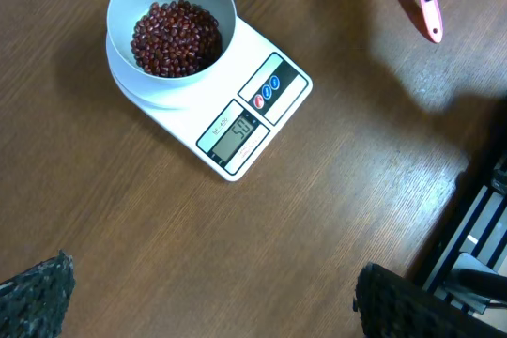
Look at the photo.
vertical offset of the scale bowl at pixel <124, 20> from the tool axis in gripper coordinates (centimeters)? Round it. up: 7 cm
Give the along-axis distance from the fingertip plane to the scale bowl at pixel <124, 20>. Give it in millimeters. roughly 266 mm
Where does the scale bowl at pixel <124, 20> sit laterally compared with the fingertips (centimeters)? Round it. left: 10 cm
